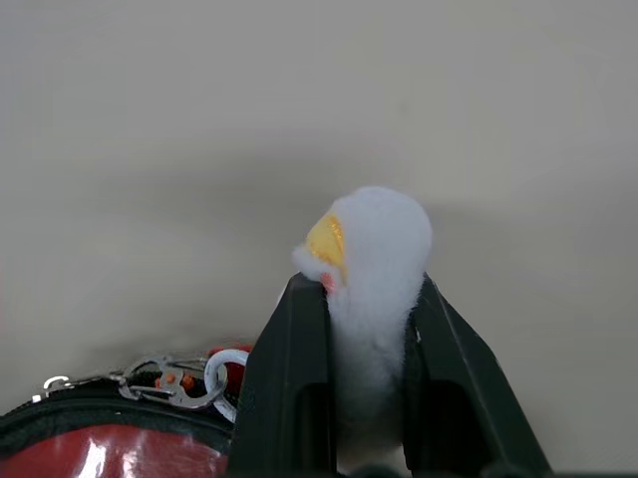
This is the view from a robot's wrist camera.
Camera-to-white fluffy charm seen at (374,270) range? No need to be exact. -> roughly 69 mm
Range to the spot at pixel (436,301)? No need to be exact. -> roughly 71 mm
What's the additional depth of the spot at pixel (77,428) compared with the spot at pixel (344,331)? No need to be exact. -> roughly 50 mm
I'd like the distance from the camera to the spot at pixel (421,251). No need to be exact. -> roughly 74 mm
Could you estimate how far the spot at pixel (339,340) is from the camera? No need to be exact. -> roughly 68 mm
